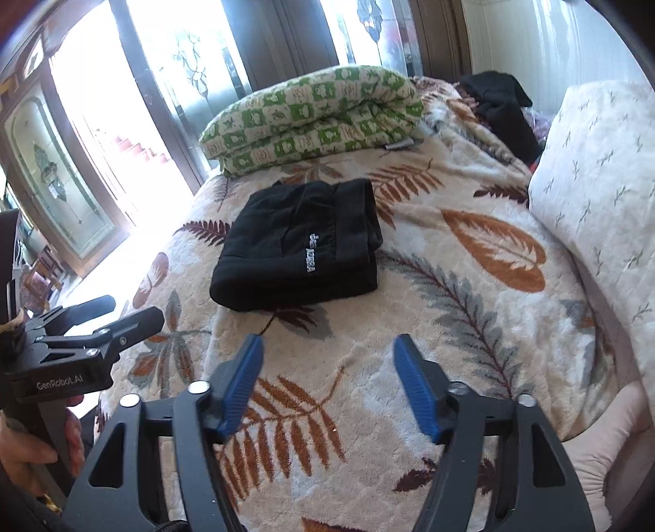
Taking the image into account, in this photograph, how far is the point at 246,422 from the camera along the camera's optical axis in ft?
0.65

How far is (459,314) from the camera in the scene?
219 mm

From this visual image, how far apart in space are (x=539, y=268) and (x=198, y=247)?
1.653ft

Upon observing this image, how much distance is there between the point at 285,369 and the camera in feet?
0.75

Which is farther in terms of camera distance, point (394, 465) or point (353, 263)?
point (353, 263)

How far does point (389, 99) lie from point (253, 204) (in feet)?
1.11

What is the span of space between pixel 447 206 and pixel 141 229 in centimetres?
212.5

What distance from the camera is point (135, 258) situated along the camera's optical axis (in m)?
1.36

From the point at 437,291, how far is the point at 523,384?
0.442 ft

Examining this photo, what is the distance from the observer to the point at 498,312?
0.681ft

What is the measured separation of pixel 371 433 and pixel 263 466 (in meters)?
0.10

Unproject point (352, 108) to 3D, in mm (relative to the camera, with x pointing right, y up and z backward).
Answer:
(56, 343, -441)

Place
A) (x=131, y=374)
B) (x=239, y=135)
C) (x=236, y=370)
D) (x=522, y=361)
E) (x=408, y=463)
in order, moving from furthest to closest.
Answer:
(x=239, y=135) → (x=131, y=374) → (x=522, y=361) → (x=408, y=463) → (x=236, y=370)

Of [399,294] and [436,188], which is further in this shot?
[436,188]

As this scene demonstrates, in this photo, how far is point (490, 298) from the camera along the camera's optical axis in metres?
0.22

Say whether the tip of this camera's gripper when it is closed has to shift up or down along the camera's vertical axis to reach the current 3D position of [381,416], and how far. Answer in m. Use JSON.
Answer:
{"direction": "down", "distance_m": 0.083}

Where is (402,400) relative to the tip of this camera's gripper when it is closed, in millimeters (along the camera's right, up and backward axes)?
(63, -71, -55)

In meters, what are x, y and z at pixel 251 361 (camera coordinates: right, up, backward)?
(-0.033, -0.039, -0.102)

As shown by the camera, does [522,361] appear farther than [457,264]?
No

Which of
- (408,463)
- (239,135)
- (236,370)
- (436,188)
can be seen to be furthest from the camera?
(239,135)

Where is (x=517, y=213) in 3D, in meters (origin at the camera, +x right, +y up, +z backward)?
(0.283, 0.088, -0.283)

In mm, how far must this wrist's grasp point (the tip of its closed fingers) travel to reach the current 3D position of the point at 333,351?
108

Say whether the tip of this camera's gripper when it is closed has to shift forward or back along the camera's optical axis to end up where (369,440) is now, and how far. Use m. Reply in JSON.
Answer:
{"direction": "forward", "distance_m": 0.040}

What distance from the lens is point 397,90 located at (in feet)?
1.22

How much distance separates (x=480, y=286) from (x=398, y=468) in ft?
0.64

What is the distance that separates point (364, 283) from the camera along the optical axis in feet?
0.84

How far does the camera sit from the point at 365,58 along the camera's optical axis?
0.78 metres
